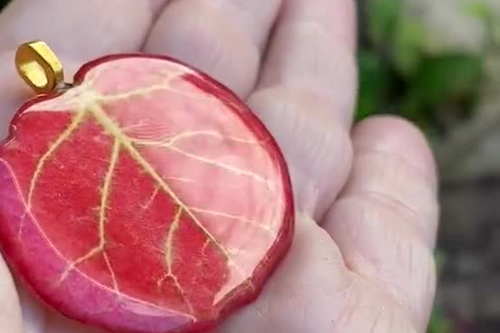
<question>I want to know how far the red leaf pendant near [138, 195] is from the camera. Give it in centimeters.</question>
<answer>Close to 21cm.</answer>
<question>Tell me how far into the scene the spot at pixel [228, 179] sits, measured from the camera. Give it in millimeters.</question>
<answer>The camera is 212mm from the spot at pixel [228, 179].</answer>
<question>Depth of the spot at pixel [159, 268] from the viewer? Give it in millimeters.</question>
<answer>Its depth is about 204mm.</answer>
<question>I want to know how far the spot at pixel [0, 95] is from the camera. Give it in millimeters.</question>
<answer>220mm from the camera.</answer>
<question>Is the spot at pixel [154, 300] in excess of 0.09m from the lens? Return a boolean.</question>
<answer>True</answer>
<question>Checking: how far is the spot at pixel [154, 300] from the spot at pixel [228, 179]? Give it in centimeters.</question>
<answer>They're about 2cm apart.</answer>
